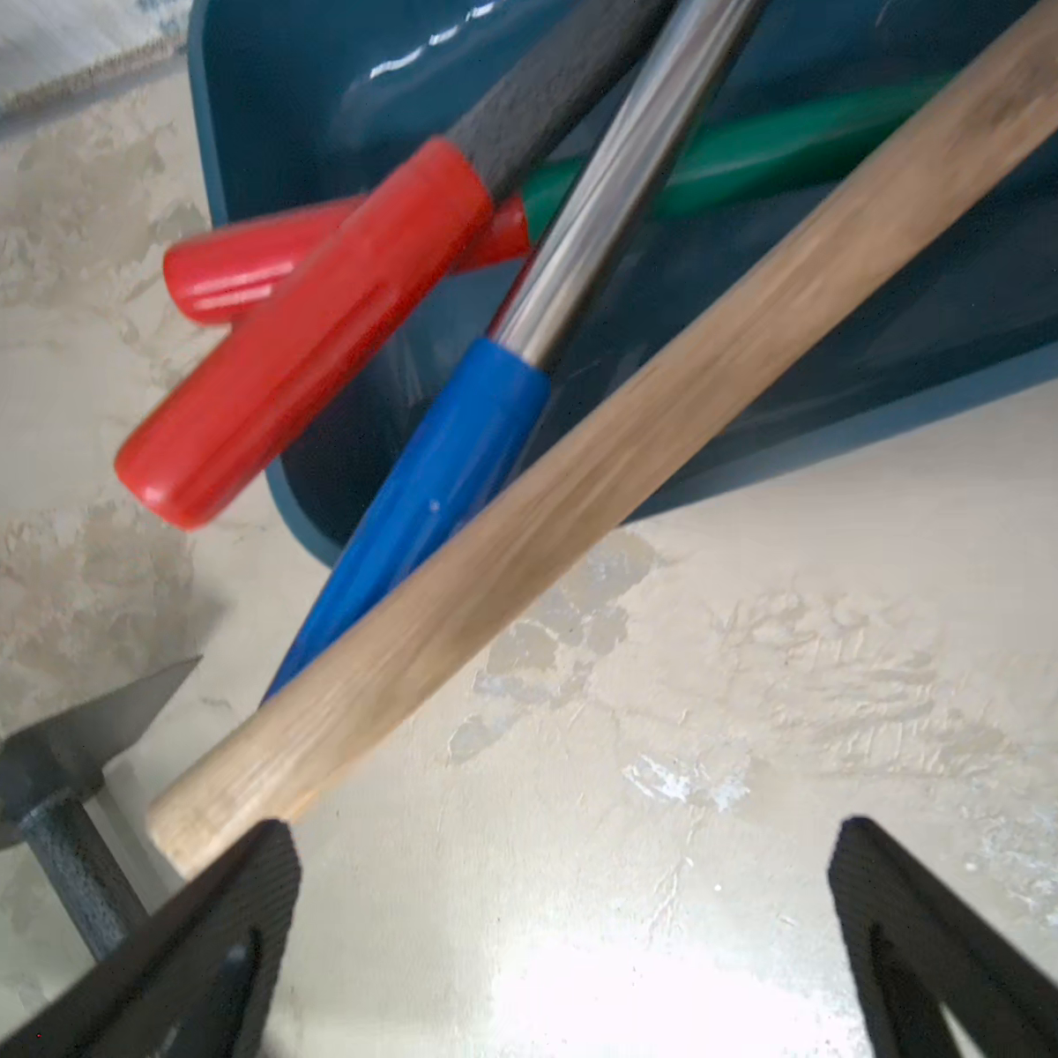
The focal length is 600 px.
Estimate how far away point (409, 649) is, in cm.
13.1
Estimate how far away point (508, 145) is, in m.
0.16
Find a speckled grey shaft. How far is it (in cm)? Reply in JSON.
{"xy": [575, 63], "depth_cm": 16.5}
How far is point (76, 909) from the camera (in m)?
0.27
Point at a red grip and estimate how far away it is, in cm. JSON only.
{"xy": [310, 336], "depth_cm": 14.3}
